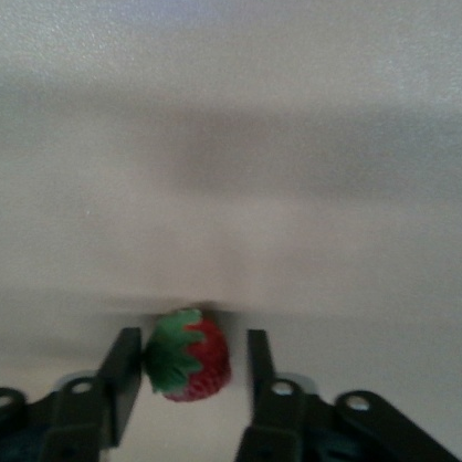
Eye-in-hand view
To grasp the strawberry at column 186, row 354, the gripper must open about 1.2in.
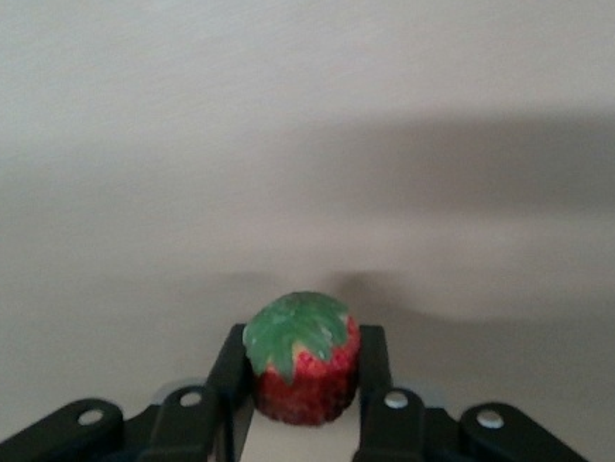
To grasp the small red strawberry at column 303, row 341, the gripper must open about 1.0in.
